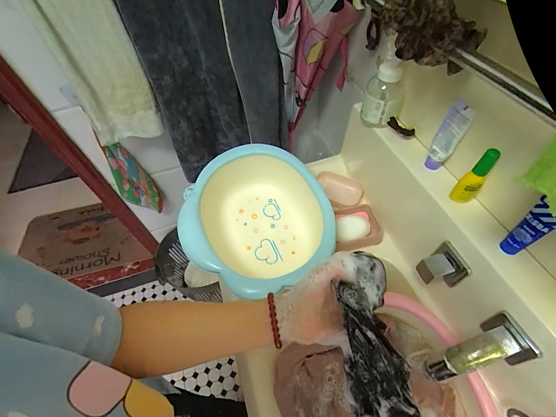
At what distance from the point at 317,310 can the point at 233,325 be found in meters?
0.100

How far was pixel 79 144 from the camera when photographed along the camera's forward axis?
870mm

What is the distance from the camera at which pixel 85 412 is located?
0.219 meters

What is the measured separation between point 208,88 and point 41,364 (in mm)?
732

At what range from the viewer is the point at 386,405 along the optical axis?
302 millimetres

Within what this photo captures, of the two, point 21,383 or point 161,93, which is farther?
point 161,93

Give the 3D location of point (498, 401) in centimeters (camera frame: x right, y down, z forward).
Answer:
(32.4, 28.4, 42.3)

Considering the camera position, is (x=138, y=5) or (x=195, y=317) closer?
(x=195, y=317)

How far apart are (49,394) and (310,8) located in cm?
49.7

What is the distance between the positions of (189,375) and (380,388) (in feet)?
1.628

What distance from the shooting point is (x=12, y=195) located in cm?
195.2

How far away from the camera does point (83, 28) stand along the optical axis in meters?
0.578

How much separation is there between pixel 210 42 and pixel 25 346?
2.141 feet

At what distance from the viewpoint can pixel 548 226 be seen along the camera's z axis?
0.342m

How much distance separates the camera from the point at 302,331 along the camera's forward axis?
334 mm

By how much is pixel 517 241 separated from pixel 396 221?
1.073 feet

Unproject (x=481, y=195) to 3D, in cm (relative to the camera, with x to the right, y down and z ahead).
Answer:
(31.9, -2.0, 45.0)

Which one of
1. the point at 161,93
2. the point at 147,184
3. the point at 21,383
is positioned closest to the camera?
the point at 21,383

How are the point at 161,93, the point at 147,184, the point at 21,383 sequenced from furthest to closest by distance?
the point at 147,184, the point at 161,93, the point at 21,383

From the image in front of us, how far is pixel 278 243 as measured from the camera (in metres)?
0.622

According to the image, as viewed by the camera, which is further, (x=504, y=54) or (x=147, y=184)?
(x=147, y=184)

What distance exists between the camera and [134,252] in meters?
1.557

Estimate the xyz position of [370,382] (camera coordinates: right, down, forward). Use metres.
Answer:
(0.102, 0.191, 0.316)
